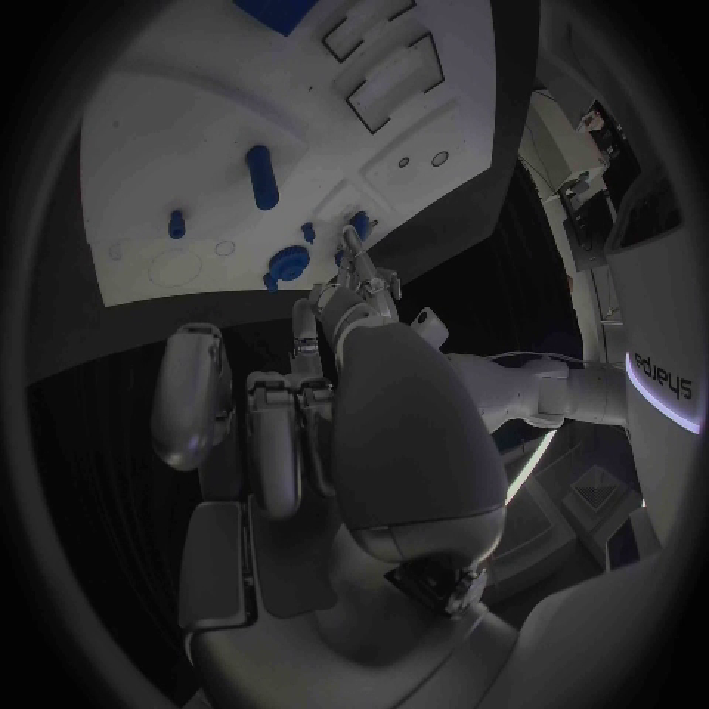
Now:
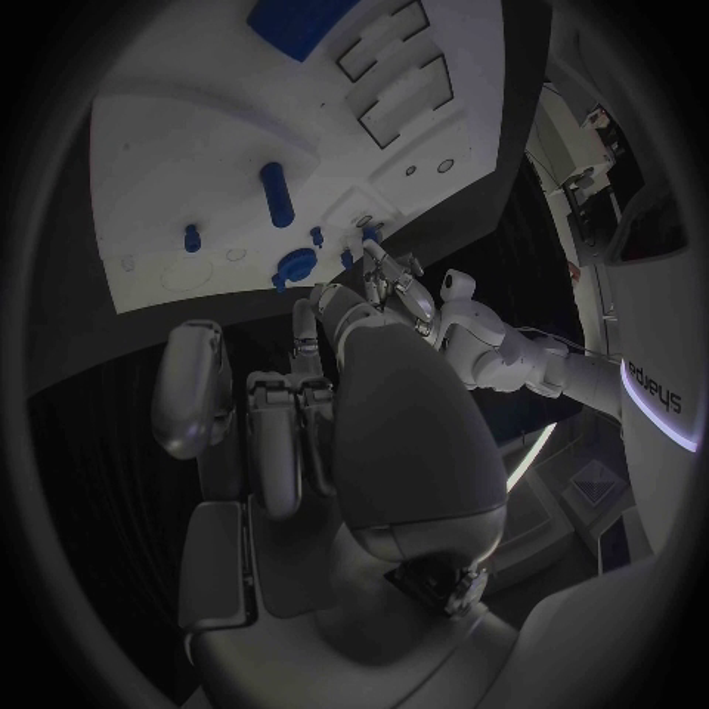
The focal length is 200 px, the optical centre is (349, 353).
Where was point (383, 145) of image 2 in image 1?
[373, 130]
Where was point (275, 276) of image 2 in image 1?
[266, 276]
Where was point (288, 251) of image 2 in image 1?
[280, 248]
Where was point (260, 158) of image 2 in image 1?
[246, 141]
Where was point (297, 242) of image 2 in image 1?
[288, 239]
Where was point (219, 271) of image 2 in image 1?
[208, 266]
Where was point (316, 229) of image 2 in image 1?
[308, 225]
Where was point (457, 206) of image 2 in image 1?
[453, 205]
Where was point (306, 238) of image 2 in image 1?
[297, 234]
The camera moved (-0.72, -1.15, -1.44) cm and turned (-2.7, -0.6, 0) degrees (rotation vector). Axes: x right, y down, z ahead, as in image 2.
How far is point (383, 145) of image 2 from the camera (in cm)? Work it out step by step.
Same point in image 1: (373, 130)
Lens distortion: too large to triangulate
Depth by eye ≈ 12.3 cm
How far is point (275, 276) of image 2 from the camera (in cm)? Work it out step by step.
Same point in image 1: (266, 276)
Lens distortion: too large to triangulate
Depth by eye ≈ 29.4 cm
